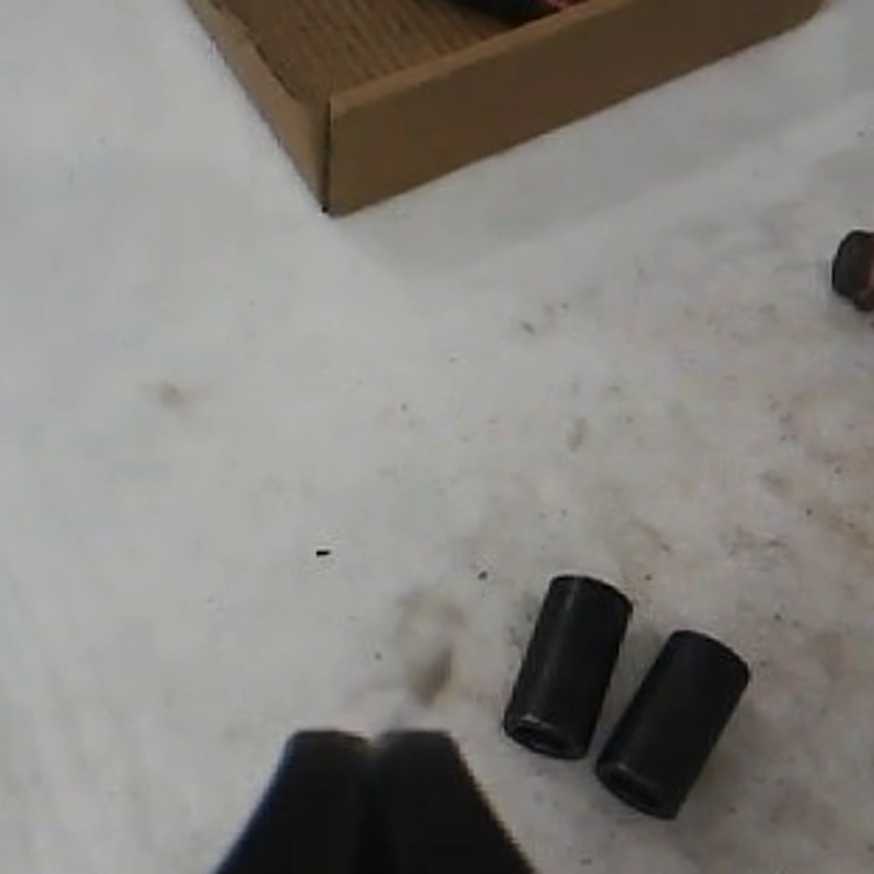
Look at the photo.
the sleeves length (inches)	1.4
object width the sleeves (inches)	0.7
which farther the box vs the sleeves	box
